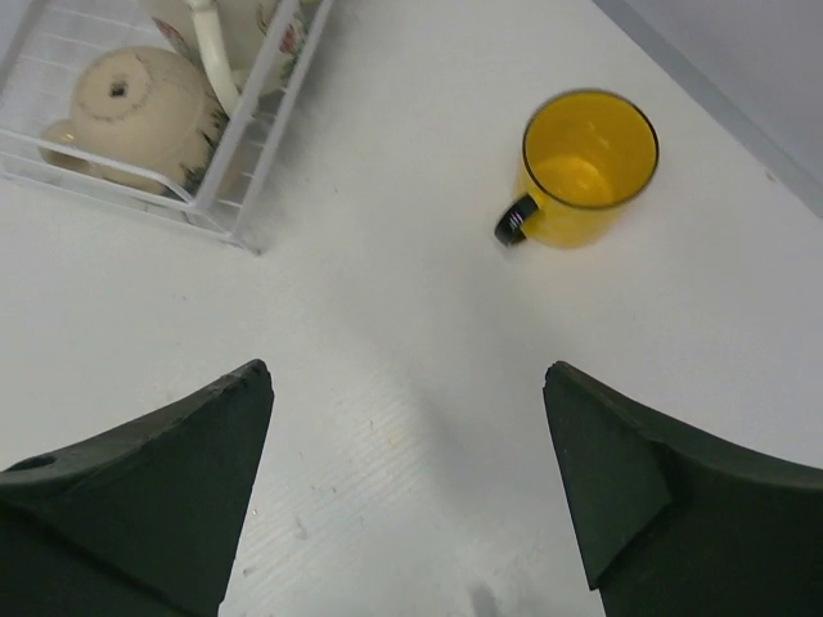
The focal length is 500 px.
Input: Counting items across the picture from one side, which side, right or left, should you count from for the cream mug at (144, 109) to be counted after the black handle at (509, 234)?
a. right
b. left
Output: a. right
Input: To stack the black handle at (509, 234) on top of the cream mug at (144, 109), which way across the picture must the black handle at (509, 234) be moved, left or right?
a. left
b. right
Output: a. left
Input: Which image half, left or right, should the arm drop a lid in so it shares a side with the yellow cup at (589, 144)?
a. left
b. right
Output: b. right
